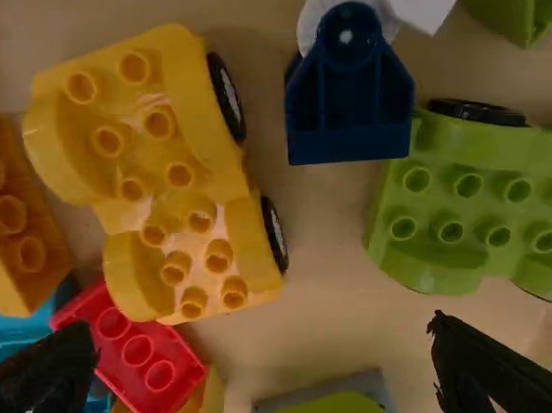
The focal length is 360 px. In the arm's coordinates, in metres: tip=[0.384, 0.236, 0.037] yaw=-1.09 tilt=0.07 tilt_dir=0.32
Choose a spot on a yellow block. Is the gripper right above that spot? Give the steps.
Yellow block: pixel (210, 403)
Where the gripper would land: (263, 277)
Offset right in the image ~ -0.024 m
Offset up in the image ~ -0.073 m
Image right, in the arm's axes = (cos(yaw), sin(yaw)) = (cos(-1.09), sin(-1.09)) = (0.462, -0.887)
Image up, in the arm's axes = (-sin(yaw), cos(yaw)) = (0.887, 0.462)
Move = offset right * image right + offset up * image up = -0.024 * (0.462, -0.887) + (-0.073) * (0.887, 0.462) = (-0.076, -0.012) m
Goal = tip + move = (0.384, 0.236) + (-0.076, -0.012) = (0.308, 0.224) m
Distance to move = sqrt((-0.076)**2 + (-0.012)**2) = 0.077 m
Lined up (within 0.02 m)? 0.077 >= 0.02, so no
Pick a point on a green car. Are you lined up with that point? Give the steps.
Green car: pixel (464, 208)
Where the gripper would land: (263, 277)
Offset right in the image ~ 0.064 m
Offset up in the image ~ 0.023 m
Image right, in the arm's axes = (cos(yaw), sin(yaw)) = (cos(-1.09), sin(-1.09)) = (0.462, -0.887)
Image up, in the arm's axes = (-sin(yaw), cos(yaw)) = (0.887, 0.462)
Move = offset right * image right + offset up * image up = 0.064 * (0.462, -0.887) + 0.023 * (0.887, 0.462) = (0.050, -0.046) m
Goal = tip + move = (0.384, 0.236) + (0.050, -0.046) = (0.434, 0.190) m
Distance to move = sqrt(0.050**2 + (-0.046)**2) = 0.068 m
Lined up (within 0.02 m)? 0.068 >= 0.02, so no
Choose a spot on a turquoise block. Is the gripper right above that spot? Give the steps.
Turquoise block: pixel (16, 331)
Where the gripper would land: (263, 277)
Offset right in the image ~ -0.099 m
Offset up in the image ~ -0.032 m
Image right, in the arm's axes = (cos(yaw), sin(yaw)) = (cos(-1.09), sin(-1.09)) = (0.462, -0.887)
Image up, in the arm's axes = (-sin(yaw), cos(yaw)) = (0.887, 0.462)
Move = offset right * image right + offset up * image up = -0.099 * (0.462, -0.887) + (-0.032) * (0.887, 0.462) = (-0.074, 0.073) m
Goal = tip + move = (0.384, 0.236) + (-0.074, 0.073) = (0.310, 0.309) m
Distance to move = sqrt((-0.074)**2 + 0.073**2) = 0.104 m
Lined up (within 0.02 m)? 0.104 >= 0.02, so no
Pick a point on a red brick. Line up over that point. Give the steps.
Red brick: pixel (148, 363)
Where the gripper would land: (263, 277)
Offset right in the image ~ -0.049 m
Offset up in the image ~ -0.050 m
Image right, in the arm's axes = (cos(yaw), sin(yaw)) = (cos(-1.09), sin(-1.09)) = (0.462, -0.887)
Image up, in the arm's axes = (-sin(yaw), cos(yaw)) = (0.887, 0.462)
Move = offset right * image right + offset up * image up = -0.049 * (0.462, -0.887) + (-0.050) * (0.887, 0.462) = (-0.067, 0.020) m
Goal = tip + move = (0.384, 0.236) + (-0.067, 0.020) = (0.317, 0.256) m
Distance to move = sqrt((-0.067)**2 + 0.020**2) = 0.070 m
Lined up before moving (within 0.02 m)? 0.070 >= 0.02, so no
